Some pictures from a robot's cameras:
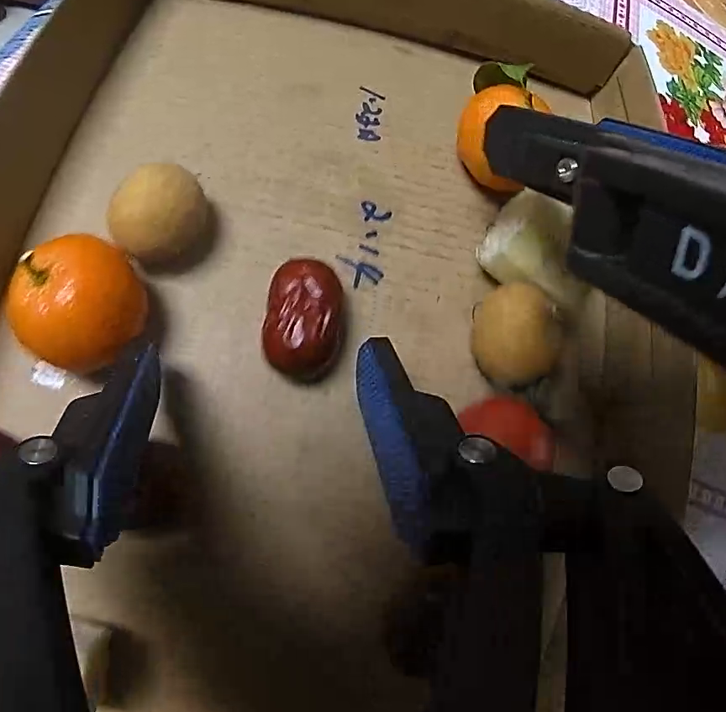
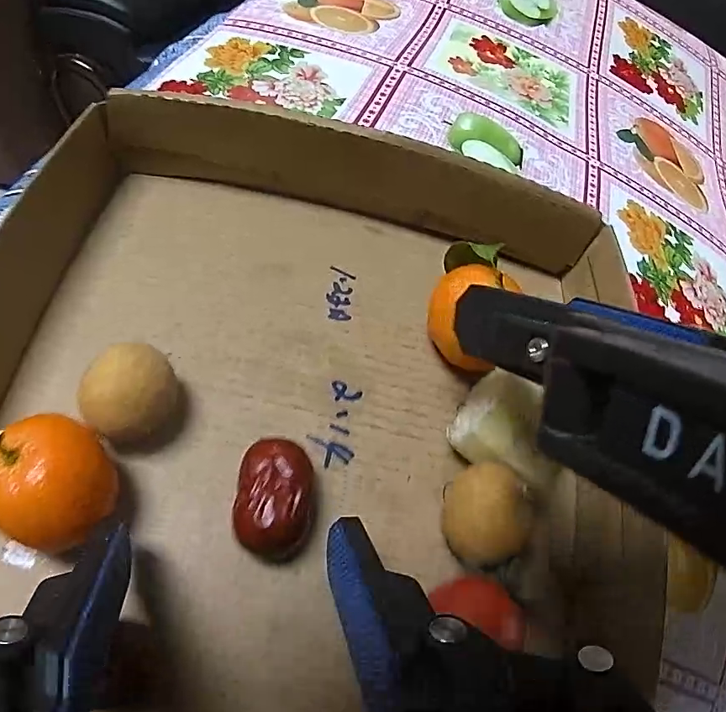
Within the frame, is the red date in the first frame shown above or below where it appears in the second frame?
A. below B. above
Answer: B
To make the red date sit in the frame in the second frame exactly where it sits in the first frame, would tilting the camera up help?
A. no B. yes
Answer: A
